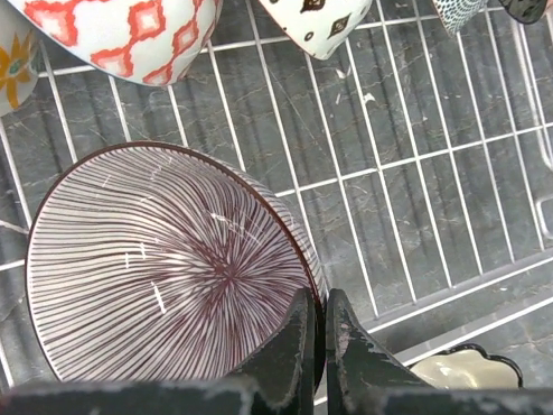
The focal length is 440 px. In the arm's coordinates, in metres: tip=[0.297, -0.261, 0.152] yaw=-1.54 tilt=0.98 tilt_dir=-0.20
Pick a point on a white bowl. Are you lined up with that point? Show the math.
White bowl: pixel (0, 38)
Where the gripper would land if it went straight down: (256, 286)
Offset right in the image ≈ -0.109 m
Offset up in the image ≈ 0.094 m
Image right, in the arm's axes = (cos(yaw), sin(yaw)) = (cos(-1.54), sin(-1.54)) = (0.031, -1.000)
Image up, in the arm's axes = (-sin(yaw), cos(yaw)) = (1.000, 0.031)
Move = offset right · image right + offset up · image up = -0.109 · (0.031, -1.000) + 0.094 · (1.000, 0.031) = (0.091, 0.112) m
Goal = tip + move = (0.297, -0.261) + (0.091, 0.112) = (0.388, -0.149) m
Length of the move = √(0.091² + 0.112²) = 0.144 m
Lined up (within 0.02 m)? 0.144 ≥ 0.02, so no
